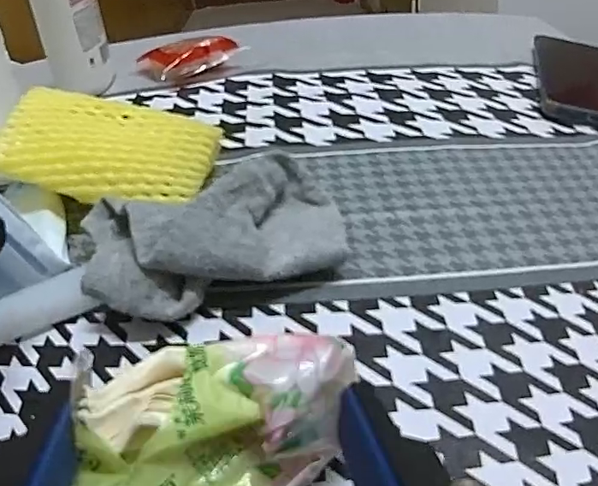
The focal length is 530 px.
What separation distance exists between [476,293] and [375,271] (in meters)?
0.04

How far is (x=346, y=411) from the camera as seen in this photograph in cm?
10.9

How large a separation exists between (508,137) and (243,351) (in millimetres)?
245

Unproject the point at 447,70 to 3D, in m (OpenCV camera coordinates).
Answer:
(0.118, -0.132, 0.381)

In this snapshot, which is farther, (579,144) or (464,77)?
(464,77)

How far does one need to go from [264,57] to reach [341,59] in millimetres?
66

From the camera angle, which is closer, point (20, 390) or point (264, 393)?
point (264, 393)

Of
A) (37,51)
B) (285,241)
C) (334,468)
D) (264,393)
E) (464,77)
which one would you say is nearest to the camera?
(264,393)

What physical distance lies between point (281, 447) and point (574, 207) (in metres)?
0.20

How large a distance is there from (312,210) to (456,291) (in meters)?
0.07

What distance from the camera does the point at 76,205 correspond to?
9.90 inches

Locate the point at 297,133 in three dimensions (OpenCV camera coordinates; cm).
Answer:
(0.0, -6.6, 31.2)

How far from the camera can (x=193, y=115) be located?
1.136 ft

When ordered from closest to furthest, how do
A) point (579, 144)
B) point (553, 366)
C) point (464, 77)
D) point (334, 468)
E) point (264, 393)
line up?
point (264, 393), point (334, 468), point (553, 366), point (579, 144), point (464, 77)

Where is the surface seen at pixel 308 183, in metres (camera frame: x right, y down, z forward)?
(0.004, -0.027, 0.236)

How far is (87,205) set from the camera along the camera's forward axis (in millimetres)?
253

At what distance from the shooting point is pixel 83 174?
0.778 ft

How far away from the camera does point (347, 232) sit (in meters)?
0.23

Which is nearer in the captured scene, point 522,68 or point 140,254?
point 140,254

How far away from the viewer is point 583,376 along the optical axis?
164mm

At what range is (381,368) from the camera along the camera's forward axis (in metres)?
0.18

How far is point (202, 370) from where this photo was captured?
0.11 meters

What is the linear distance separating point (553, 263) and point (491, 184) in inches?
2.47
